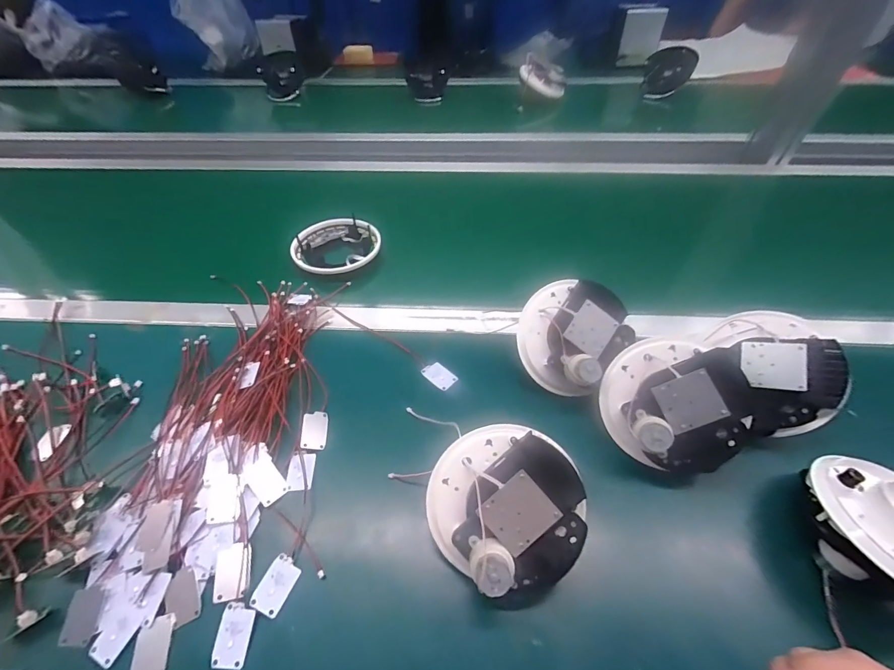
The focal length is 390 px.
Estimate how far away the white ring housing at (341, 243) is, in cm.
60.8
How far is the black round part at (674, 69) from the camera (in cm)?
107.2
